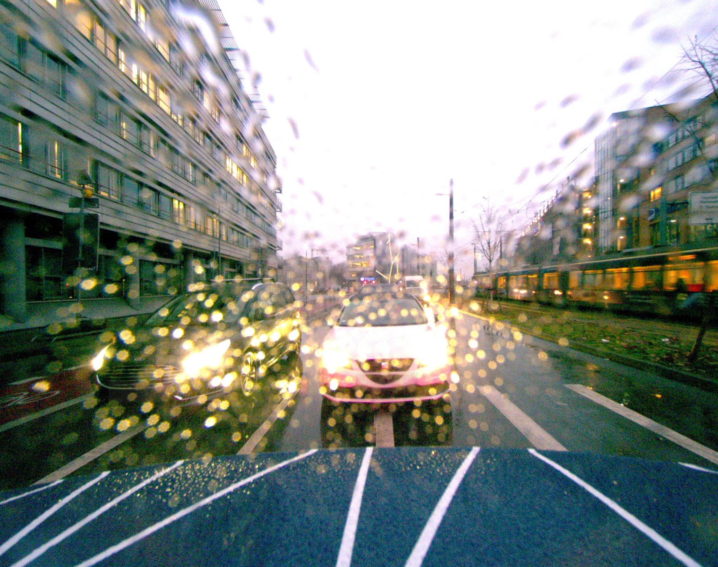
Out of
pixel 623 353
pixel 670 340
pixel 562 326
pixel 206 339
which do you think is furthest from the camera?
pixel 562 326

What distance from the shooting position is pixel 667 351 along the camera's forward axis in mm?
7298

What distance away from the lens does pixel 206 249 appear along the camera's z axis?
24.4m

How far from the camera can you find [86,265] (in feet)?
36.6

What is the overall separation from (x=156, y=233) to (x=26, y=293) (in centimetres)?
741

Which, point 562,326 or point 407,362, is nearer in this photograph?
point 407,362

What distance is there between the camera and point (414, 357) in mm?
3864

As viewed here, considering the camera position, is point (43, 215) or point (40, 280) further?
point (40, 280)

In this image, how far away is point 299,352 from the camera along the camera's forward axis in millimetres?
7445

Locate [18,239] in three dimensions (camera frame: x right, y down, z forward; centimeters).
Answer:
(-1188, -153, 1150)

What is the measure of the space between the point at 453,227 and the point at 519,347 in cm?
1744

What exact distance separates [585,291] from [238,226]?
2964 cm

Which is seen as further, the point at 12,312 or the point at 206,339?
the point at 12,312

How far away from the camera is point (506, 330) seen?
34.6ft

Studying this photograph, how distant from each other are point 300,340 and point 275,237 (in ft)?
139

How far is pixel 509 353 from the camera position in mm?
7296

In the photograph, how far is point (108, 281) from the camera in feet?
55.5

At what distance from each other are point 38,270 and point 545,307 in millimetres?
30389

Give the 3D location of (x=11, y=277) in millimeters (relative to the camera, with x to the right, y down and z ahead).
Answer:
(-11969, -196, 11335)

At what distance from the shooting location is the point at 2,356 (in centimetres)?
864

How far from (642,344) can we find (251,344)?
32.4ft

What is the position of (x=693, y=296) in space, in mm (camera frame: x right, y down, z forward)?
(13466, 540, 12201)

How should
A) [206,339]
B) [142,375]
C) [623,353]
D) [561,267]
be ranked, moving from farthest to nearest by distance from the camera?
[561,267] → [623,353] → [206,339] → [142,375]
